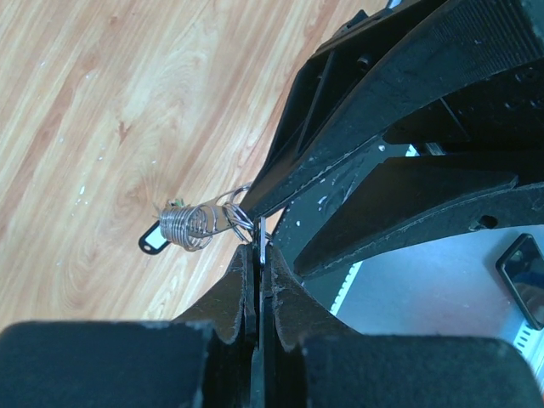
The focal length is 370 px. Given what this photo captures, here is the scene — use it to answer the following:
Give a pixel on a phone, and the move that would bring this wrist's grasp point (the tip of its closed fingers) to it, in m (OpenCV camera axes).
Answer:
(529,281), offset (0.416, 0.105, 0.442)

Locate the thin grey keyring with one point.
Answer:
(260, 244)

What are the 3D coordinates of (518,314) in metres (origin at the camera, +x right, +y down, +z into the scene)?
(0.406, 0.183, 0.610)

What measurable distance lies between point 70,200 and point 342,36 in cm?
33.5

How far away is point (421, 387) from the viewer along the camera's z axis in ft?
0.100

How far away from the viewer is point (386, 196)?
0.525 ft

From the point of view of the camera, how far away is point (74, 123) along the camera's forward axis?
0.368m

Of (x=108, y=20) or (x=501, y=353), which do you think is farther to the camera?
(x=108, y=20)

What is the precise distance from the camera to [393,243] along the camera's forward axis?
148mm

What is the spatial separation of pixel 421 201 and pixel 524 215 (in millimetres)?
33

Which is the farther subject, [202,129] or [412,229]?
[202,129]

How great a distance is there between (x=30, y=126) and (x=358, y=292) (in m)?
0.431

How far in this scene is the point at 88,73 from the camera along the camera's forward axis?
36.7cm

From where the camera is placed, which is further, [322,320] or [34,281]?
[34,281]

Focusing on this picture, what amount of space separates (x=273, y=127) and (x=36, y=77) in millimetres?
250

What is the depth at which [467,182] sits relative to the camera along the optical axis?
132mm

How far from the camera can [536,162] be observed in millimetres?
118

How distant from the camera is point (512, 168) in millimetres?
123

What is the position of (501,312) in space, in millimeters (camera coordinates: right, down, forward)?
(371, 175, 596)
